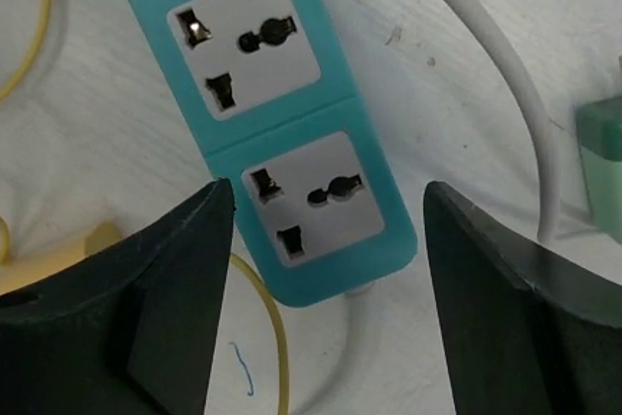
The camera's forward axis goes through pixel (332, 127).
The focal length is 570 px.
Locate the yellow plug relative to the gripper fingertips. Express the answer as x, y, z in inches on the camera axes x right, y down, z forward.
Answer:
(-3.8, 1.1, 1.2)
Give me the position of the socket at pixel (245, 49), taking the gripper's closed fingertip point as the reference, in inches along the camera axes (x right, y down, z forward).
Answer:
(-0.9, -1.5, 0.3)
